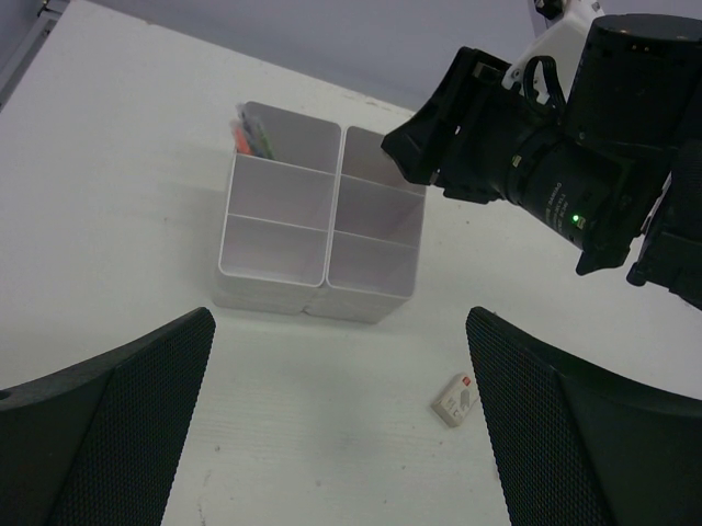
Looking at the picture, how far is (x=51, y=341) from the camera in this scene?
350 mm

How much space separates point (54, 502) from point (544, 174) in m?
0.261

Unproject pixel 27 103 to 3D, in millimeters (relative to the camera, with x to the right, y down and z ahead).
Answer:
(-349, -172, 447)

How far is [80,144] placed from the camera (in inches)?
17.61

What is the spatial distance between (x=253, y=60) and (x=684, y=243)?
59.0 cm

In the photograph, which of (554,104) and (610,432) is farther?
(554,104)

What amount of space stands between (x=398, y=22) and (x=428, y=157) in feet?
1.307

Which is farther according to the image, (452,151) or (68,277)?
(68,277)

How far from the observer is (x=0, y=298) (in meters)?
0.351

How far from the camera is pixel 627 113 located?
0.659ft

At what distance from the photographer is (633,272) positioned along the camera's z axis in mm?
227

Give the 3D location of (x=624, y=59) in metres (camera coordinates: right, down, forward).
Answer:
(0.120, -0.093, 0.191)

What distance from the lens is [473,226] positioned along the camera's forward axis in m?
0.618

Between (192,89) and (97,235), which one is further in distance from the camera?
(192,89)

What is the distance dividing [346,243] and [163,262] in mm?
181

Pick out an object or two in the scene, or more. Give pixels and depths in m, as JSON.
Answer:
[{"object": "small white eraser", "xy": [455, 398], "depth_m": 0.450}]

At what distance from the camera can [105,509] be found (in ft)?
0.285

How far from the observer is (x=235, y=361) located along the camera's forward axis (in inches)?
15.71
